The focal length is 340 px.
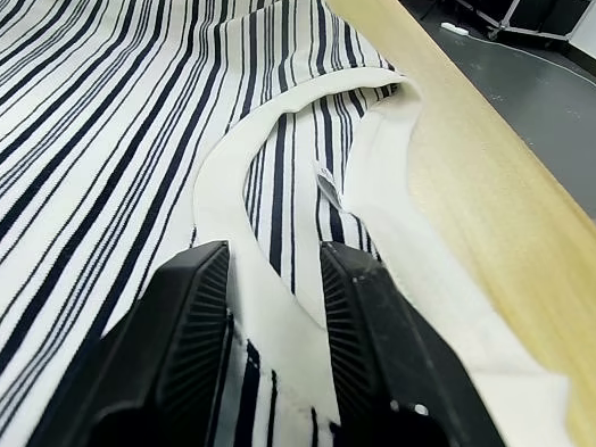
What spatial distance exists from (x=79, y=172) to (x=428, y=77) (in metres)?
0.211

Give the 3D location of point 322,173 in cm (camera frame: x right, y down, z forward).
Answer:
(1.0, -2.0, 14.1)

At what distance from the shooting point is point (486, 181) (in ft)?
0.532

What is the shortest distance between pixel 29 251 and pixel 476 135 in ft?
0.672

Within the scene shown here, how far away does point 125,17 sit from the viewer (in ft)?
0.681

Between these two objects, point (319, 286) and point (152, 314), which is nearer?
point (152, 314)

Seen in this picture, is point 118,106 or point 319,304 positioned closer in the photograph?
point 319,304

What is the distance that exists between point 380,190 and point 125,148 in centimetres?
10.3

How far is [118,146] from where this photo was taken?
136mm

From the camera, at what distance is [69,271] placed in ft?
0.323

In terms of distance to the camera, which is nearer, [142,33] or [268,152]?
[268,152]

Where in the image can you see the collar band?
[222,193]

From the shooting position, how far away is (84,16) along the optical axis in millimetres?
202

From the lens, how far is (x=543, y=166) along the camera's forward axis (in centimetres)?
18.3

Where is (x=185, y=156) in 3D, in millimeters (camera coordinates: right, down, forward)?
(-45, -27, 136)

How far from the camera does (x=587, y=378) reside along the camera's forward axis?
0.328 feet

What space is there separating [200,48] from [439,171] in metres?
0.152

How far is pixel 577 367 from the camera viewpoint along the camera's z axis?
10.2 cm
